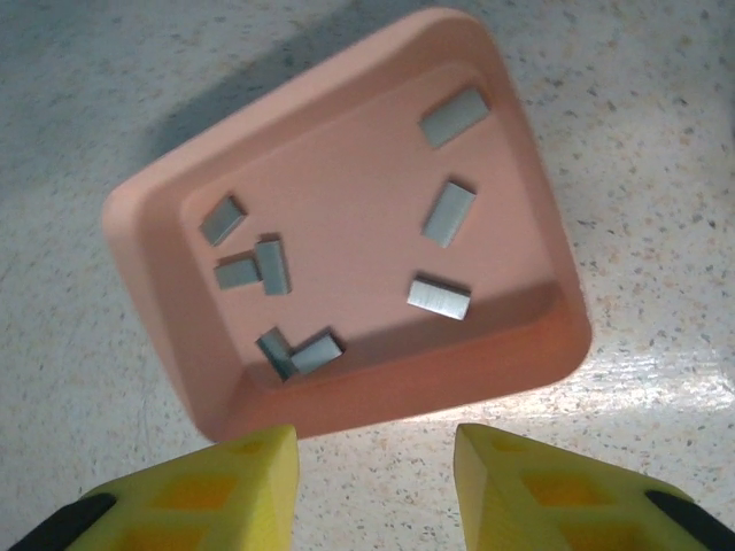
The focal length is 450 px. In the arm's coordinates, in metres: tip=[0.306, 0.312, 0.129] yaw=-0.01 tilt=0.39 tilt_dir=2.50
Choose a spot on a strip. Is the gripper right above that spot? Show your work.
Strip: at (442, 299)
Going straight down, the gripper lands at: (457, 302)
Gap right in the picture: about -0.006 m
Gap up in the picture: about 0.001 m
Picture right, in the arm's axes = (cos(yaw), sin(yaw)) = (cos(-0.01), sin(-0.01)) = (1.000, -0.010)
Picture up, in the arm's axes = (-sin(yaw), cos(yaw)) = (0.010, 1.000)
Move = gap right * picture right + gap up * picture up = -0.006 * (1.000, -0.010) + 0.001 * (0.010, 1.000) = (-0.006, 0.001) m
Goal = tip + move = (0.306, 0.312) + (-0.006, 0.001) = (0.300, 0.313) m
Length of the move = sqrt((-0.006)^2 + 0.001^2) = 0.006 m
Lined up (within 0.02 m)? 0.006 < 0.02, so yes
